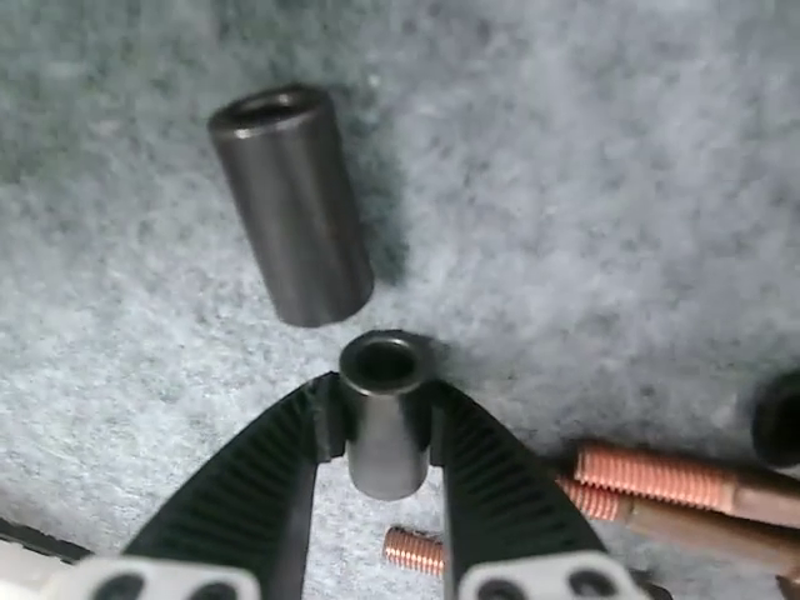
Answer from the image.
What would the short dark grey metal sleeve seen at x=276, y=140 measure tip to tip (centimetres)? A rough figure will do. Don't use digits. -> four centimetres
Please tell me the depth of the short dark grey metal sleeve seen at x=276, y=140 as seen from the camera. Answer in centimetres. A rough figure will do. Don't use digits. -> seven centimetres
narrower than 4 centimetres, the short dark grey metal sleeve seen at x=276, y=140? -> yes
